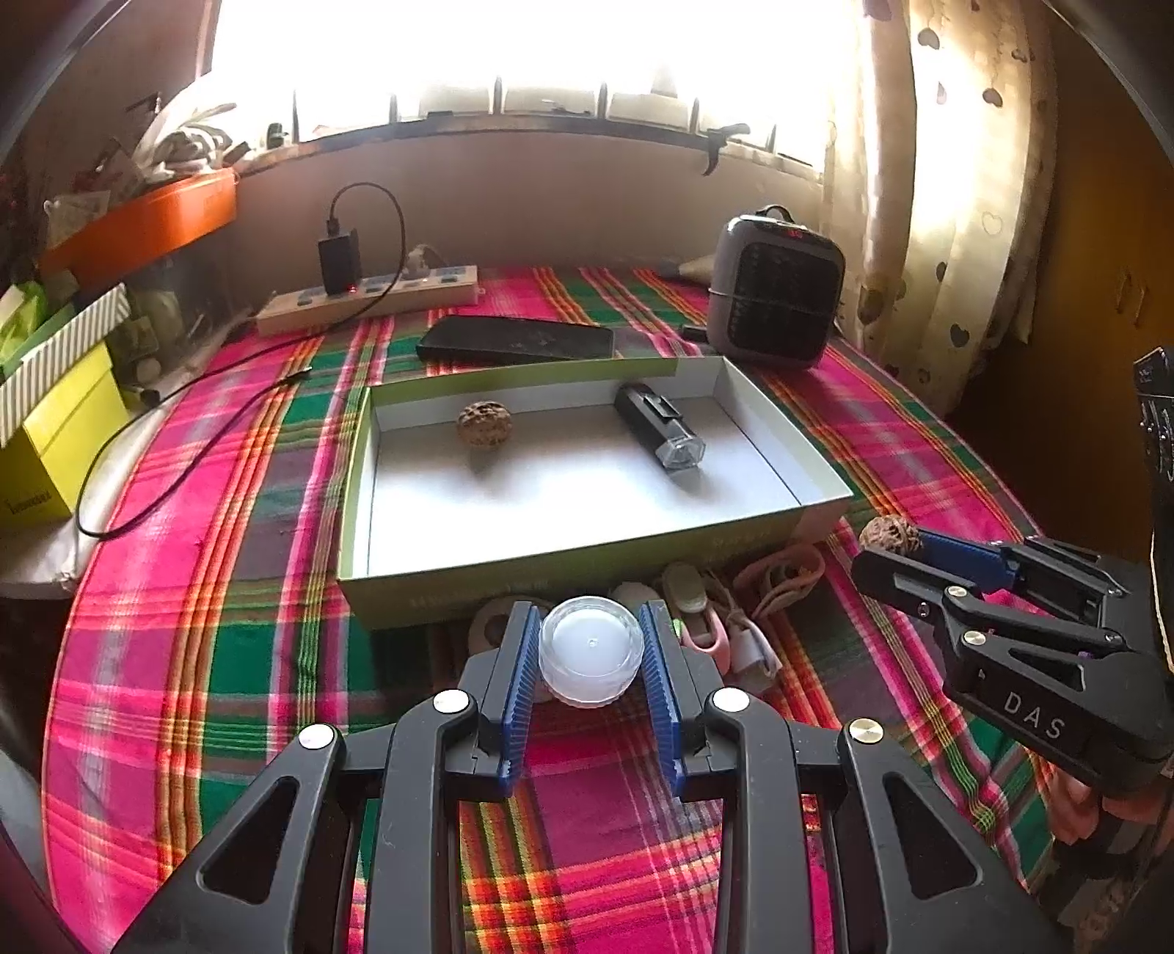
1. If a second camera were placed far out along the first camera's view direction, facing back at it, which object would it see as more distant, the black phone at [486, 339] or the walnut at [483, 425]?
The walnut
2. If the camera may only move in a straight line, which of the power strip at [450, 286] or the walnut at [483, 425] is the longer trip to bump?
The power strip
